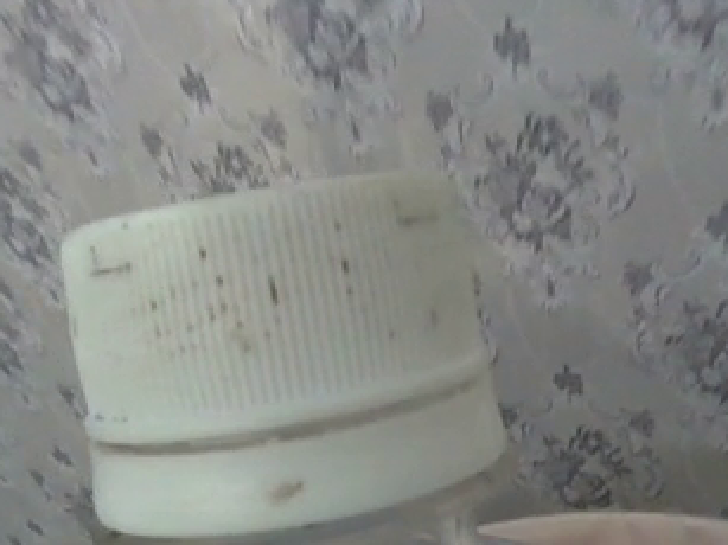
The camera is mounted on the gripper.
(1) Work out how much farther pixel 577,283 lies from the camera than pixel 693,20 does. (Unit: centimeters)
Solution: roughly 5.9 cm
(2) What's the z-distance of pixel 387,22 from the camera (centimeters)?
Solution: roughly 29.6 cm
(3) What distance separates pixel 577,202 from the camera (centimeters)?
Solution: roughly 30.5 cm
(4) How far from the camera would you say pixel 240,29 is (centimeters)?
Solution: roughly 31.7 cm
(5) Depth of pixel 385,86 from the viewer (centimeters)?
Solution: roughly 30.8 cm
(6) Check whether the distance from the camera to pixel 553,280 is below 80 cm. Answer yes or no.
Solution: yes
